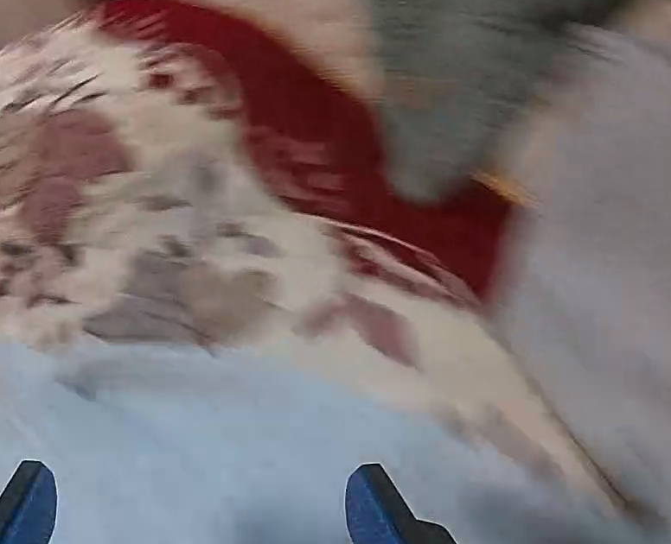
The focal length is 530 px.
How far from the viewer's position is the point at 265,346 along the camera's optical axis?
31.8cm

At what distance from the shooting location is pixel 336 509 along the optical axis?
0.212 m

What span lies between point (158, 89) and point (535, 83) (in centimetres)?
32.4

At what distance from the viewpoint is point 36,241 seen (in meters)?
0.368

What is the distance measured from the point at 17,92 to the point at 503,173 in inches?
17.63

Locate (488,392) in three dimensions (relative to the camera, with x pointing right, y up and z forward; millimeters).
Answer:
(90, -66, 293)

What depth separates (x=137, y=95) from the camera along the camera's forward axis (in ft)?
1.451

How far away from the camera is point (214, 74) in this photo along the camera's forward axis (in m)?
0.477

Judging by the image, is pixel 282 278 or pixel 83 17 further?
pixel 83 17

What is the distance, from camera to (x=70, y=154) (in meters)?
0.396

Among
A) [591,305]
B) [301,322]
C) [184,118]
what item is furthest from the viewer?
[184,118]

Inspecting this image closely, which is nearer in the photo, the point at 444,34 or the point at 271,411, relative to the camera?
the point at 271,411

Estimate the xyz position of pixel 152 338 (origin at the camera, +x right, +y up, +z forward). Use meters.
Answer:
(-0.117, -0.043, 0.324)

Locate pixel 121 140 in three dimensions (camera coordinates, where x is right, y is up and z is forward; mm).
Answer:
(-176, 116, 418)

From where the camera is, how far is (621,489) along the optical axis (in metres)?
0.248

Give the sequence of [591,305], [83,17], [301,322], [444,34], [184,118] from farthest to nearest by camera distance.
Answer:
[83,17] → [184,118] → [444,34] → [301,322] → [591,305]

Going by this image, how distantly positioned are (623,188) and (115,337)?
338 mm

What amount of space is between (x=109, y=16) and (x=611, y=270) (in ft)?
1.969

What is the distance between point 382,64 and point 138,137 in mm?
221

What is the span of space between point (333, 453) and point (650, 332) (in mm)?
198

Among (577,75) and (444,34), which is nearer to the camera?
(577,75)

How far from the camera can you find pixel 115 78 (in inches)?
17.81

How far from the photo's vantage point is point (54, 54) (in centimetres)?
49.5
